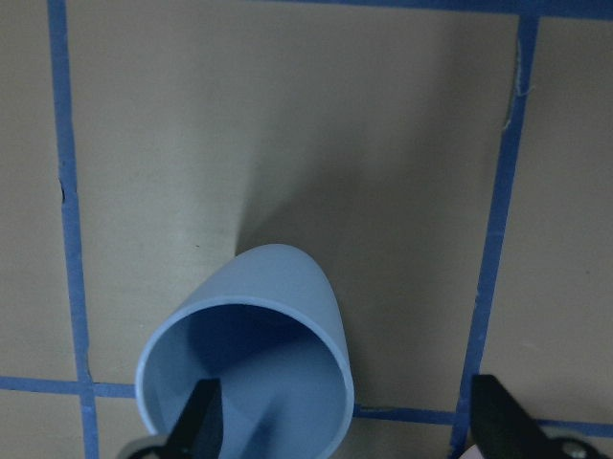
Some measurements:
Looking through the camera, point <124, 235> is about 25 centimetres away.
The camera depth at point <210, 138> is 24 centimetres.
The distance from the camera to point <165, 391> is 18 centimetres.
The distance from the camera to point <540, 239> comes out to 24 centimetres.
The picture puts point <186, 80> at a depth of 23 centimetres.
